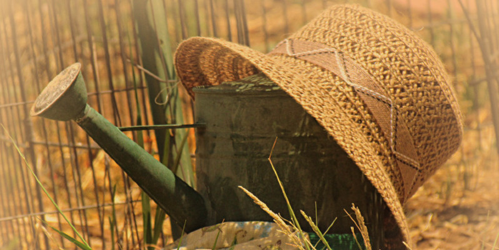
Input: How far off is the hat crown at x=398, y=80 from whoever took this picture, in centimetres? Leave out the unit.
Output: 73.7
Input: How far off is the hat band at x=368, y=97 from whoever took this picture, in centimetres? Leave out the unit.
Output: 72.2
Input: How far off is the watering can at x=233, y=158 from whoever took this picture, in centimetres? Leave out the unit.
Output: 75.2
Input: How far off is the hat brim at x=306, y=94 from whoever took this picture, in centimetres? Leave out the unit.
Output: 68.1
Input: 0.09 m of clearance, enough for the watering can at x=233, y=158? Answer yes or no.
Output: no
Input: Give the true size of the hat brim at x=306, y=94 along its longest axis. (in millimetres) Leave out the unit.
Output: 282
